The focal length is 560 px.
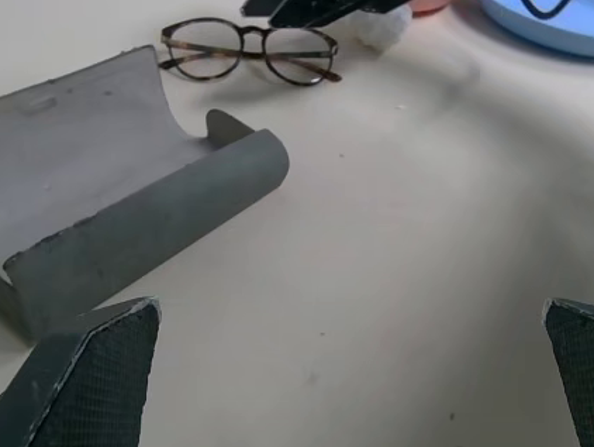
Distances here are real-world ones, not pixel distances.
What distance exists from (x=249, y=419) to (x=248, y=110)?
0.726 ft

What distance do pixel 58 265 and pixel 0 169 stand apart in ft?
0.313

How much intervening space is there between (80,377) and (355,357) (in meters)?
0.163

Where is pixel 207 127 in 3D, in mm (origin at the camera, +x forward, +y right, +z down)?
(326, -51, -54)

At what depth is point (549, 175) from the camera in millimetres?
345

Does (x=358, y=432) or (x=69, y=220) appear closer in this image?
(x=358, y=432)

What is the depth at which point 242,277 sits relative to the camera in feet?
0.822

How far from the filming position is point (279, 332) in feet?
0.745

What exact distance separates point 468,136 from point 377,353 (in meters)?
0.200

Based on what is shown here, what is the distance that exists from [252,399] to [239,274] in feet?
0.221

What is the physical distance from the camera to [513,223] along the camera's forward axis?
0.990 ft

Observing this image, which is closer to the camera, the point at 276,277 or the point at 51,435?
the point at 51,435

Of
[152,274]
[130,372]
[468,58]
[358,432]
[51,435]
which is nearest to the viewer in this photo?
[51,435]

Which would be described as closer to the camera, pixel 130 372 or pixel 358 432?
pixel 130 372

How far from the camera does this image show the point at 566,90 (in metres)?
0.444

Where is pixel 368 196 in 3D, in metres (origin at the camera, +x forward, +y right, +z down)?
(0.306, 0.039, -0.014)

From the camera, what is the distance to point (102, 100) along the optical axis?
1.051ft

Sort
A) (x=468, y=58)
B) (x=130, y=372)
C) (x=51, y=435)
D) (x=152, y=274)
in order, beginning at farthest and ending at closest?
(x=468, y=58), (x=152, y=274), (x=130, y=372), (x=51, y=435)

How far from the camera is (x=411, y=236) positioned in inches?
11.16

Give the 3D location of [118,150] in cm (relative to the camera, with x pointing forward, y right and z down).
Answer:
(31.1, -9.8, -4.0)

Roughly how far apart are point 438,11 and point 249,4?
0.815 ft

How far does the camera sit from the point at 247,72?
405mm

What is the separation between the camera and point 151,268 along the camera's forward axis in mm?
247
